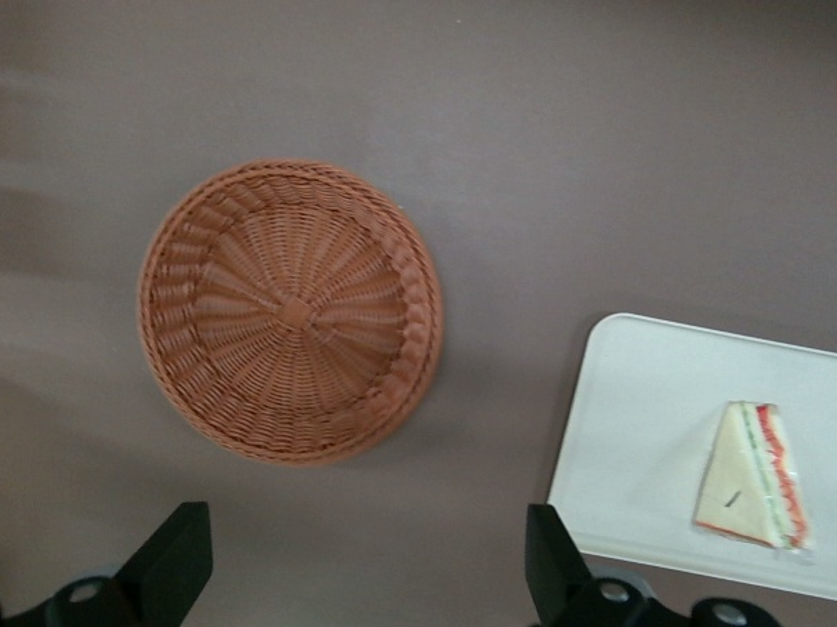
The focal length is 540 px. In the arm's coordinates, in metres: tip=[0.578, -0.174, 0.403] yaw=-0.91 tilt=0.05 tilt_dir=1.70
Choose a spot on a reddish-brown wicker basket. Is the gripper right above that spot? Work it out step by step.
Reddish-brown wicker basket: pixel (290, 303)
Going straight down, the gripper lands at: (415, 341)
Error right in the image ≈ -0.127 m
Error up in the image ≈ 0.035 m
Image right, in the arm's axes = (cos(yaw), sin(yaw)) = (cos(-0.91), sin(-0.91)) = (0.614, -0.790)
Image up, in the arm's axes = (-sin(yaw), cos(yaw)) = (0.790, 0.614)
Move = error right × image right + error up × image up = -0.127 × (0.614, -0.790) + 0.035 × (0.790, 0.614) = (-0.050, 0.122) m
Target = tip + move = (0.578, -0.174) + (-0.050, 0.122) = (0.528, -0.052) m
Distance to move = √((-0.050)² + 0.122²) = 0.132 m
Lined up (within 0.02 m)? 0.132 ≥ 0.02, so no
